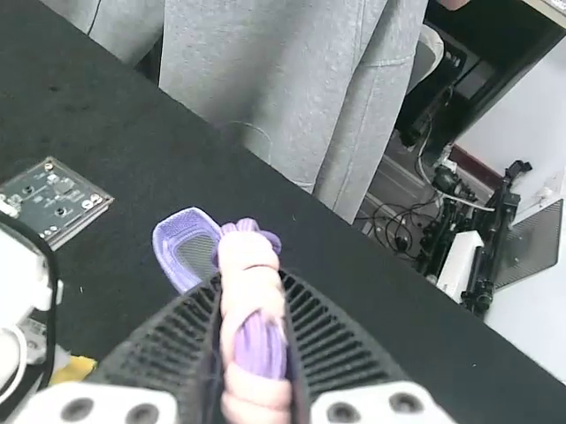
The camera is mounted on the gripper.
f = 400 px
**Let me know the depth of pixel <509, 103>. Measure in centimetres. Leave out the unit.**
152.4

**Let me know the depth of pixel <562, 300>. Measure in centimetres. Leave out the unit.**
83.4

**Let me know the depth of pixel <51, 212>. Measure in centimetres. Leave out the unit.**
36.1

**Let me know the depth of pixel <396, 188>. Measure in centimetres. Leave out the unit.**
145.6

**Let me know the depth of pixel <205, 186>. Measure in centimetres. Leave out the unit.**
41.9

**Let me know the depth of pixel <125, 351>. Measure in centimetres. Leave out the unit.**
8.9

